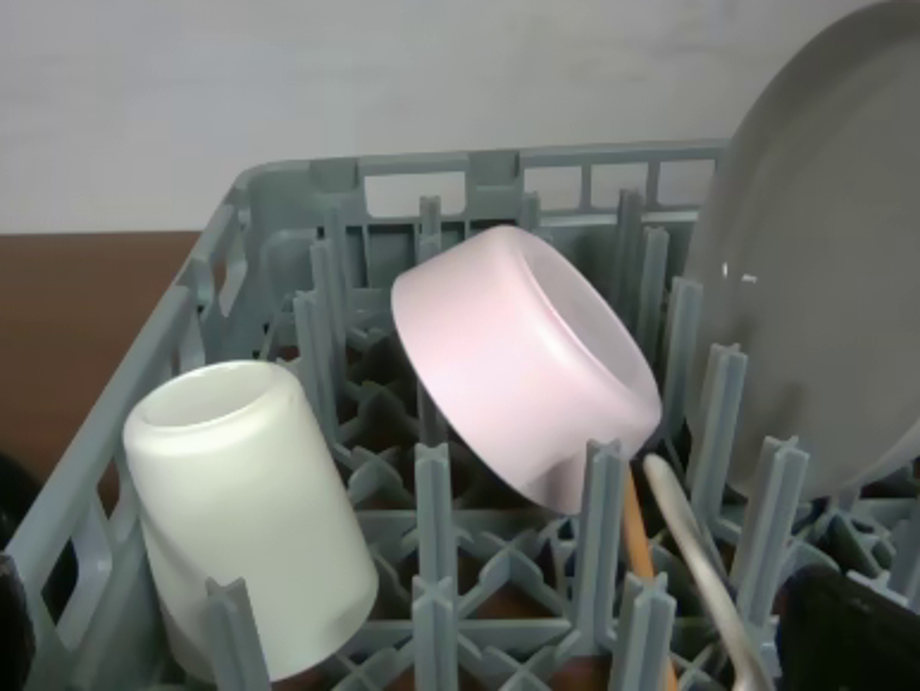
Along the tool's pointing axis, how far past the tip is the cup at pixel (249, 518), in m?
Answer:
0.109
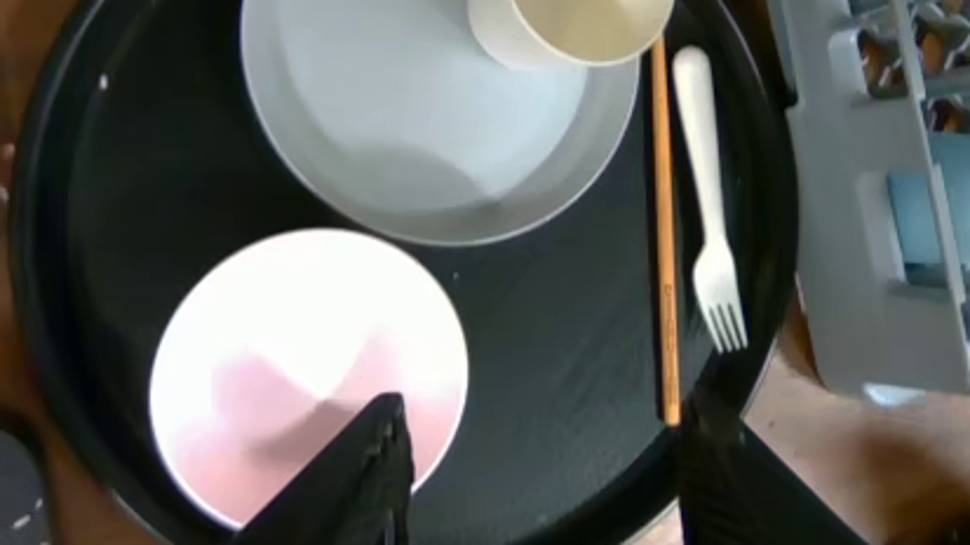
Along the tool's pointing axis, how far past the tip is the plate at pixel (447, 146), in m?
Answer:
0.260
